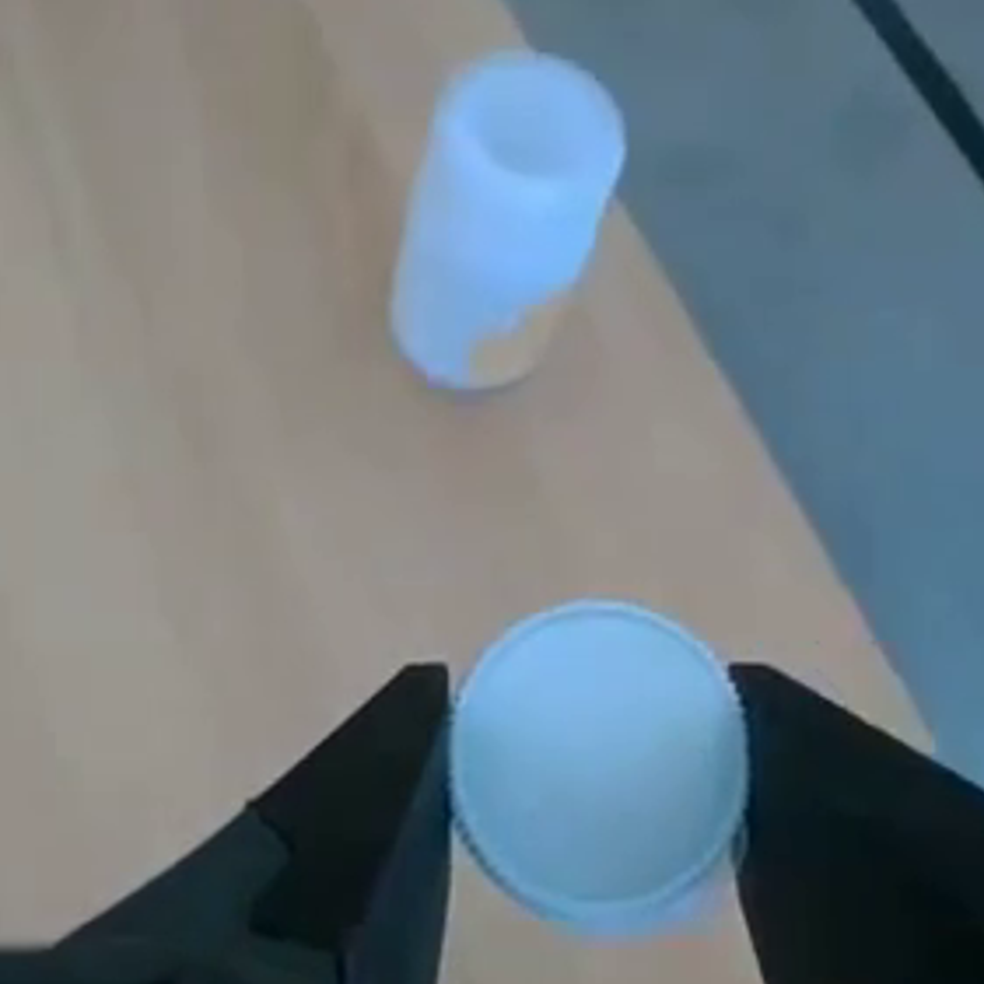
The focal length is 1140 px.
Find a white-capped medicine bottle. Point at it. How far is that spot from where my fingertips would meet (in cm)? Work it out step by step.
Where the fingertips would meet: pixel (597, 730), depth ≈ 10.9 cm
White-capped medicine bottle: pixel (590, 765), depth ≈ 9.5 cm
Ahead = object depth - fingertip depth = 9.5 - 10.9 = -1.4 cm
Right of the fingertips ≈ -0.2 cm
Down from the fingertips ≈ 0.0 cm
Distance = √(ahead² + right² + down²) = √((-1.4)² + (-0.2)² + 0.0²) = 1.4 cm
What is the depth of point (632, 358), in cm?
24.2
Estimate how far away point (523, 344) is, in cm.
22.1
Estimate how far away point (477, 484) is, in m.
0.224
